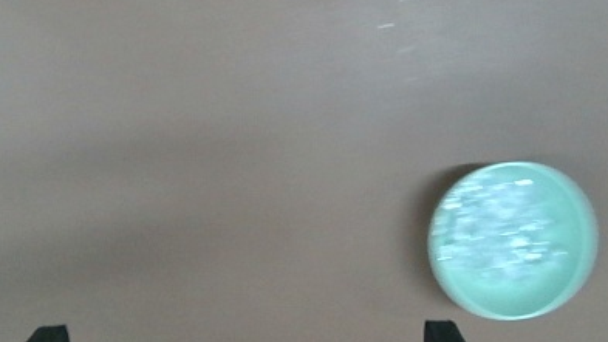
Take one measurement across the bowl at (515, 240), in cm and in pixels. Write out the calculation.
Physical size ≈ 13.4 cm
Opposite edges: (504, 162), (522, 319)
Size in the image = √((522 − 504)² + (319 − 162)²) = 158 px
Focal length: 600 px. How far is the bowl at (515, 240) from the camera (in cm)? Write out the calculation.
Distance = focal length × physical size ÷ size in the image = 600 × 13.4 ÷ 158 = 50.9 cm
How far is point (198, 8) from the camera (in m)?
0.541
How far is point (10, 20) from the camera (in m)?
0.541
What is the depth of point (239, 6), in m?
0.541
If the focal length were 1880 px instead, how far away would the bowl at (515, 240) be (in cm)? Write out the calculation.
Distance = focal length × physical size ÷ size in the image = 1880 × 13.4 ÷ 158 = 159.4 cm
